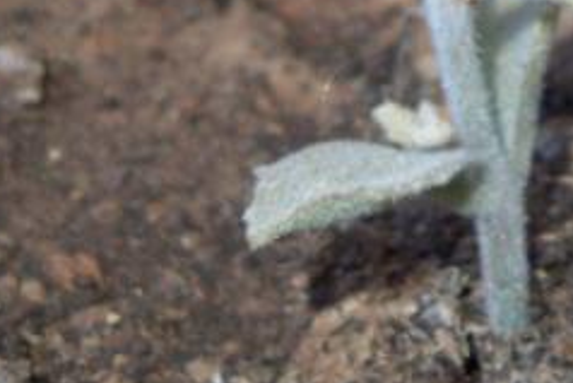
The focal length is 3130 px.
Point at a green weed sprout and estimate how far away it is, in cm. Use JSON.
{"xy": [461, 1], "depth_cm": 40.3}
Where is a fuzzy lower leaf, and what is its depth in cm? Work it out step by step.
Pixel: (340, 184)
Edges: (246, 208), (465, 155)
Span in pixels = √((465 - 246)² + (208 - 155)²) = 225 px
Real span ≈ 2.9 cm
Distance from the camera = focal length × real span / span in pixels = 3130 × 2.9 / 225 = 40.3 cm
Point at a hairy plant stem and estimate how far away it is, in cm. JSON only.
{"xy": [456, 32], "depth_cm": 40.7}
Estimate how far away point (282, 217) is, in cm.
39.4
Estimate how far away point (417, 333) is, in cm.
43.8
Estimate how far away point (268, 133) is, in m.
0.478
